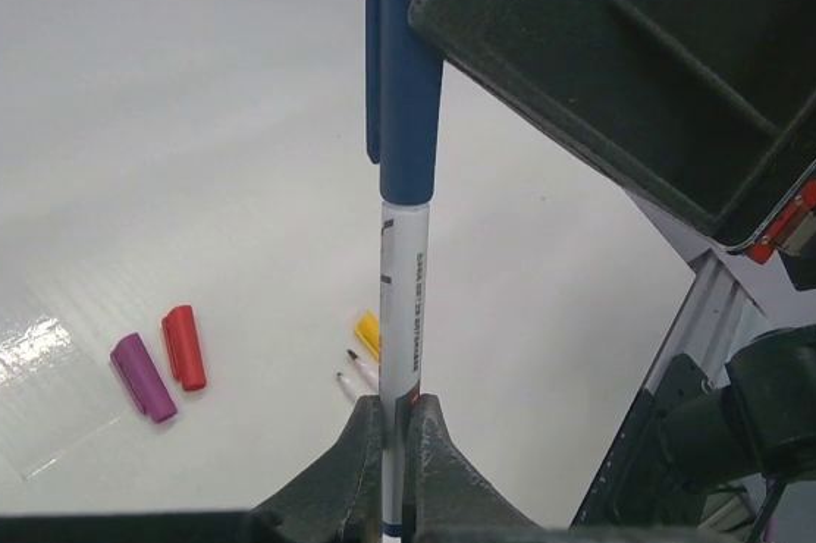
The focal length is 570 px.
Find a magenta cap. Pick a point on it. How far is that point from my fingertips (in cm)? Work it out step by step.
Where the fingertips would meet: at (401, 408), depth: about 14.8 cm
Magenta cap: at (129, 358), depth: about 25.4 cm
Forward = object depth - fingertip depth = 25.4 - 14.8 = 10.6 cm
Right of the fingertips: about -12.8 cm
Down from the fingertips: about -0.4 cm
Distance = sqrt(forward^2 + right^2 + down^2) = sqrt(10.6^2 + (-12.8)^2 + (-0.4)^2) = 16.6 cm
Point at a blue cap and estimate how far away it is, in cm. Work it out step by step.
Position in the image: (404, 65)
Opposite edges: (367, 87), (441, 87)
Apparent size = 441 - 367 = 74 px
True size: about 1.3 cm
Depth = focal length * true size / apparent size = 570 * 1.3 / 74 = 10.0 cm
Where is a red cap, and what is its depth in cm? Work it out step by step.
Position in the image: (179, 328)
Opposite edges: (175, 306), (191, 388)
Apparent size = sqrt((191 - 175)^2 + (388 - 306)^2) = 84 px
True size: about 4.1 cm
Depth = focal length * true size / apparent size = 570 * 4.1 / 84 = 27.8 cm
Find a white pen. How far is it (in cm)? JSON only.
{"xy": [364, 369], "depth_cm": 32.6}
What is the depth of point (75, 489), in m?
0.227
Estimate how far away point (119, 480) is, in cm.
23.7
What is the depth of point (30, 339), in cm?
24.3
